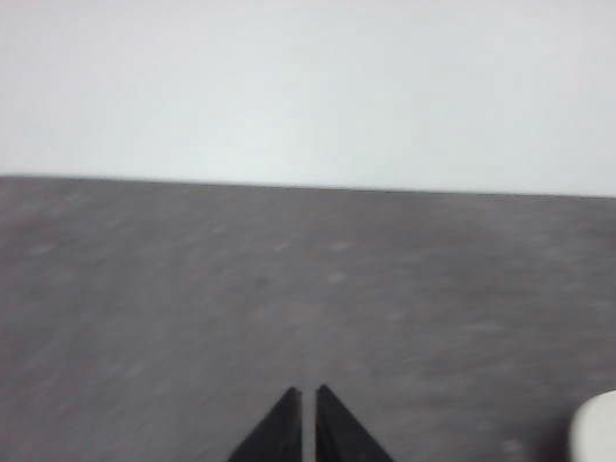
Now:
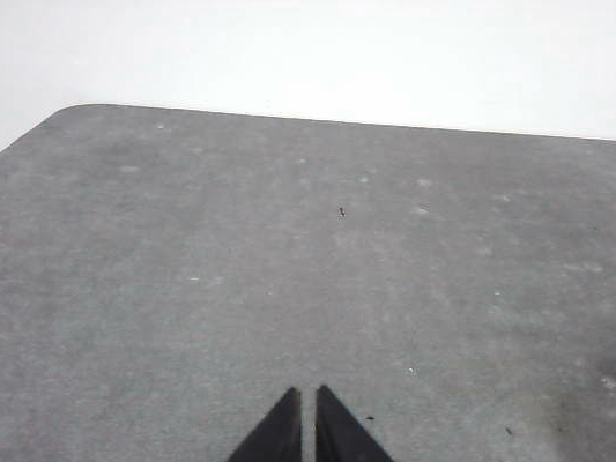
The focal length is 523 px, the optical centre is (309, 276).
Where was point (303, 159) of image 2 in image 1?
[221, 228]
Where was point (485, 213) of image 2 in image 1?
[396, 276]
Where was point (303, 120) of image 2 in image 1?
[220, 185]
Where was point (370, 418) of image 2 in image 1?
out of view
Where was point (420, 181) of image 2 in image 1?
[334, 246]
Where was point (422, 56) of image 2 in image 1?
[330, 124]
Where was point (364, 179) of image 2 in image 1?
[281, 246]
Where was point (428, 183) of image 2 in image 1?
[342, 247]
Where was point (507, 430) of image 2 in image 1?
out of view
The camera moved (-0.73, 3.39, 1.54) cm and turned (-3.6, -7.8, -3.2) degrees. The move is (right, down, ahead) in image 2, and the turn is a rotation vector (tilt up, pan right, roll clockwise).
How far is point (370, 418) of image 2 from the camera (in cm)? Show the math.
In image 1: out of view, so can't triangulate
Depth by eye ≈ 27.5 cm
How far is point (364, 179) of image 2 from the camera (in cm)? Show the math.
In image 1: (281, 246)
Lens distortion: small
With the camera's turn undone = (281, 246) rotated by (3.6, 7.8, 3.2) degrees = (355, 213)
Disparity in y = 213 − 179 = 34 px
Pixels from centre = 213 − 276 = -63 px
Depth = (focal length × move down − pixels from centre × move ahead) ÷ disparity = (523 × 3.39 − (-63) × 1.54) ÷ 34 = (1772.97 − (-97.02)) ÷ 34 = 1869.99 ÷ 34 = 55.0 cm
